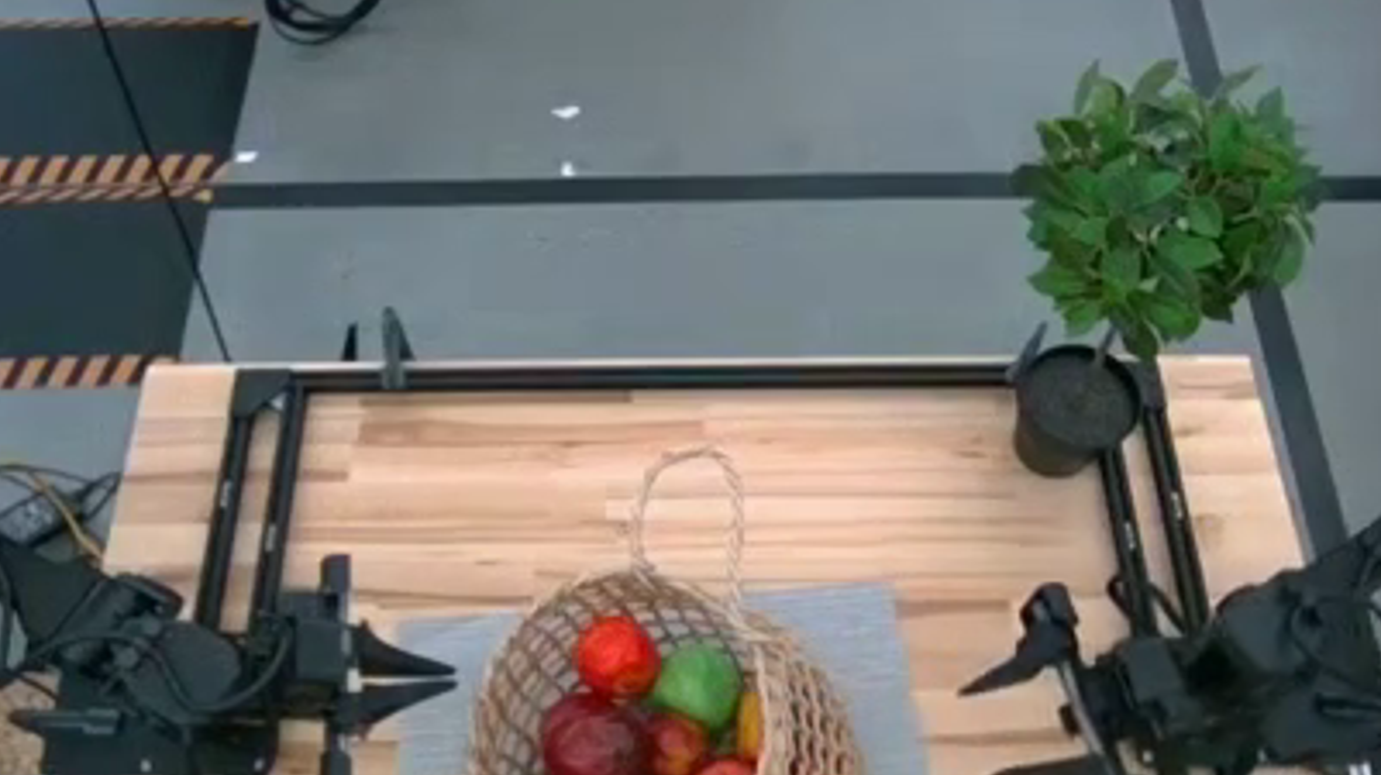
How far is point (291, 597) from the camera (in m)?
0.743
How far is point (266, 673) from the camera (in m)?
0.761
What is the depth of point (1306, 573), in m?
0.804
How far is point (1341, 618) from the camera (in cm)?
78.9
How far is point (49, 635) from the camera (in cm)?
73.1
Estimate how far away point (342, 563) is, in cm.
80.7
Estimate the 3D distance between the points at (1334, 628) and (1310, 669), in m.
0.054
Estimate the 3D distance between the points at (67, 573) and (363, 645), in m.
0.203
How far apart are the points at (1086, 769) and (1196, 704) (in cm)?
8.4
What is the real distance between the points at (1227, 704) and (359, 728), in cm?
61.6
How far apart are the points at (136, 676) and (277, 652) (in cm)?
9.8
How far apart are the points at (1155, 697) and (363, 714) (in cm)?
53.4
